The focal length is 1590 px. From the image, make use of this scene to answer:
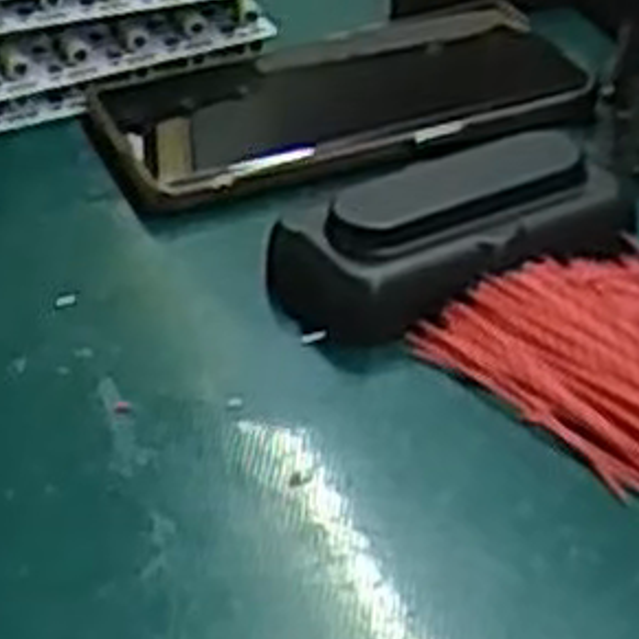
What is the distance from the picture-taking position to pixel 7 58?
1.810ft

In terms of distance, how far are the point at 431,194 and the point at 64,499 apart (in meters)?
0.14

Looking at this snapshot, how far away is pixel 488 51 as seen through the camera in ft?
2.00

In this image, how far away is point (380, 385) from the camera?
442mm

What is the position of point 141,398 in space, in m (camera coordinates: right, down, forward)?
(-0.048, 0.021, 0.429)

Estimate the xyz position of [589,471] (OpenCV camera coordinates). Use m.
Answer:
(0.068, 0.038, 0.407)

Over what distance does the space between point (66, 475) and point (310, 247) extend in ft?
0.33

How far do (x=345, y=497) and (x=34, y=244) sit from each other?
147mm

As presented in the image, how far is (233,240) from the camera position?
0.49 m

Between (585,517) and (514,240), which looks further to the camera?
(514,240)

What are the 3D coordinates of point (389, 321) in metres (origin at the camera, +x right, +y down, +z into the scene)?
(0.020, 0.000, 0.451)

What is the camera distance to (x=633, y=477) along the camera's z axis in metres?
0.40

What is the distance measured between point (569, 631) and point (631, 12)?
9.89 inches

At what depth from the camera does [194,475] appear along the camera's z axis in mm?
406

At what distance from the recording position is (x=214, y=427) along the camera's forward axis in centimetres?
42.0

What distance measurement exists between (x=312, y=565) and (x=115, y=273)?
12.9 cm

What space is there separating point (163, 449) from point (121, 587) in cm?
4.7

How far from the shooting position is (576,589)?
1.239ft

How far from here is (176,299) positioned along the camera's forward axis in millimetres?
465
